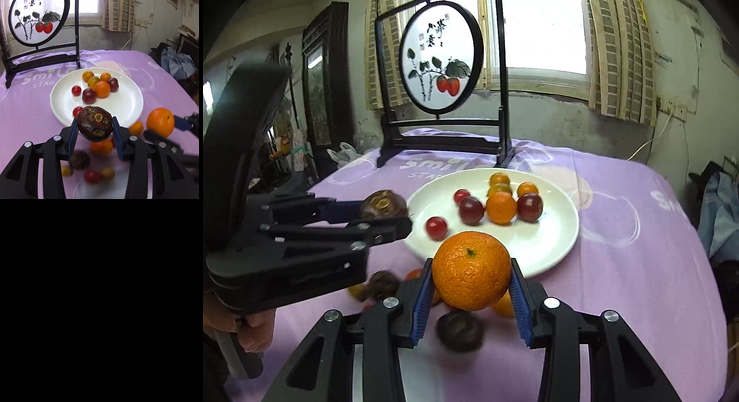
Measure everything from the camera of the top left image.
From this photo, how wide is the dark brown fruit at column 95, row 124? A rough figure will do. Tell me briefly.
Probably around 4 centimeters.
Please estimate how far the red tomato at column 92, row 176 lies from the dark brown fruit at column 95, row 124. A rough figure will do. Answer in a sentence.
I get 12 centimeters.
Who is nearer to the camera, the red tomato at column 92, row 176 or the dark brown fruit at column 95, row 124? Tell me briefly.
The dark brown fruit, by the look of it.
